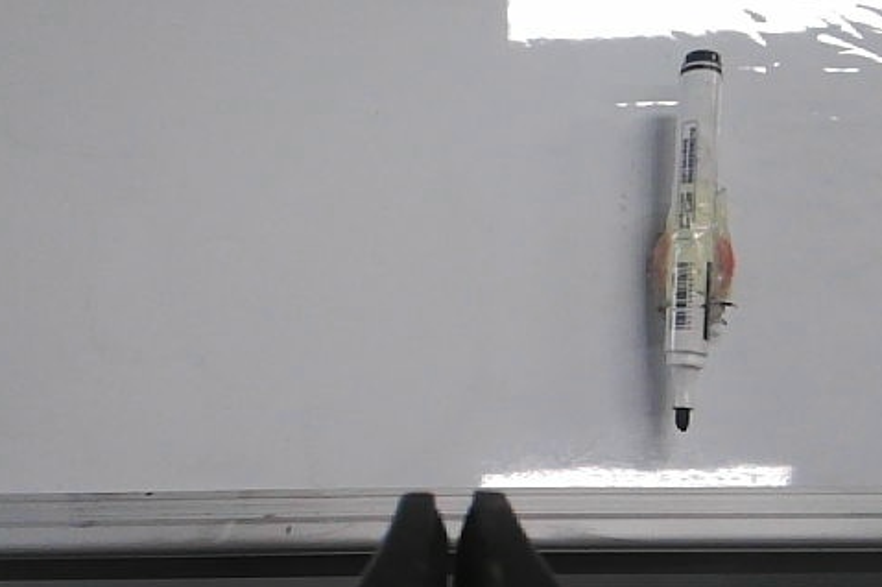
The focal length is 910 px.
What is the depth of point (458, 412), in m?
0.325
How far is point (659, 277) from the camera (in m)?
0.328
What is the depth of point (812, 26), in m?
0.365
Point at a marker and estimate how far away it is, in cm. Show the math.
Location: (692, 257)
Edge pixels: (659, 240), (729, 240)
Size in the image = 729 - 659 = 70 px
Real size: about 2.6 cm
Depth = focal length * real size / size in the image = 910 * 2.6 / 70 = 33.8 cm
